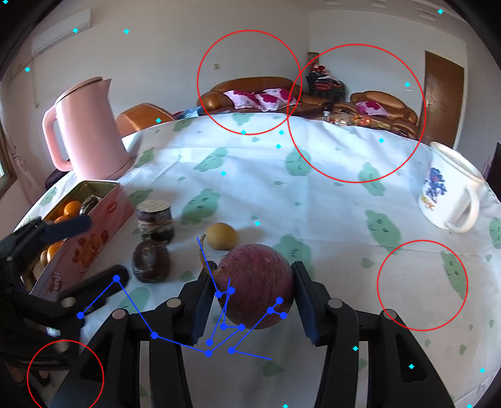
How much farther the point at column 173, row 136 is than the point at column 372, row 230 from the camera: 176 millimeters.
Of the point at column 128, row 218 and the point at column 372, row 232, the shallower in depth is the point at column 372, row 232.
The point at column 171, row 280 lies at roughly 155 millimeters from the camera.
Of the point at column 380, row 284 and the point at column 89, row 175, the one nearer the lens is the point at column 380, row 284.
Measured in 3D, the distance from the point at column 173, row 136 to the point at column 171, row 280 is 318 millimeters.
